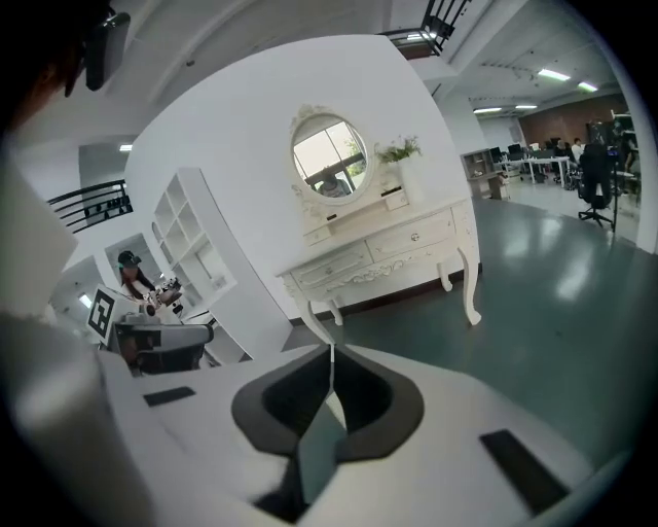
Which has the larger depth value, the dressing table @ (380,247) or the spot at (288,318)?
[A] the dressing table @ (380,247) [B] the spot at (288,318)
B
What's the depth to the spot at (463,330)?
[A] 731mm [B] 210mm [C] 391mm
A
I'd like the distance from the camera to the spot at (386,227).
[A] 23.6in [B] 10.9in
A
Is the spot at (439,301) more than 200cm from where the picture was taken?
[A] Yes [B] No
B
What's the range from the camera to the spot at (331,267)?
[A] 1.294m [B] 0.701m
B
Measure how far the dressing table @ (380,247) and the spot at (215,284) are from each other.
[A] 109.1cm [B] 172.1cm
B
